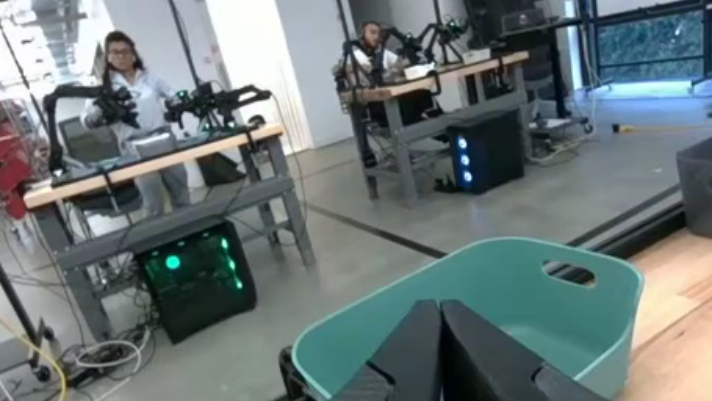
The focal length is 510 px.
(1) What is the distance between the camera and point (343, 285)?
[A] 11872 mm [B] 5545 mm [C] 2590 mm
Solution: C
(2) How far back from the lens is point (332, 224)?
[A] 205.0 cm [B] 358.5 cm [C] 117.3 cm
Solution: B
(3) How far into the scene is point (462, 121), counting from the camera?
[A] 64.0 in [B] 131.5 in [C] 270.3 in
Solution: B
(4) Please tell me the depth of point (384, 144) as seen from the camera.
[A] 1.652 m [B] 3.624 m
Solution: B
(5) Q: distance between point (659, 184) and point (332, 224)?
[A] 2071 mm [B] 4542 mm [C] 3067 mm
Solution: A
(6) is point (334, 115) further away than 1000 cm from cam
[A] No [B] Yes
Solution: A
